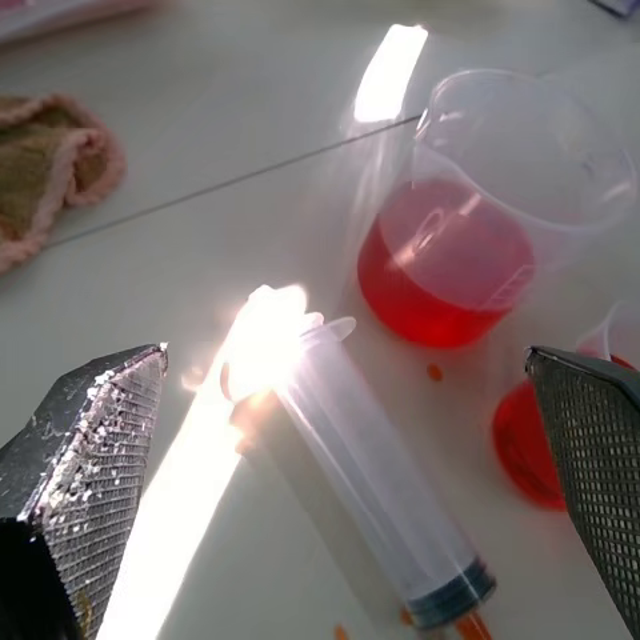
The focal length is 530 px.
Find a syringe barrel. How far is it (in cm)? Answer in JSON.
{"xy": [430, 563], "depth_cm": 20.6}
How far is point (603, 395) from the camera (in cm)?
7.8
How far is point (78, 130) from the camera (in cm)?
29.2
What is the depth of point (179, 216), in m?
0.293
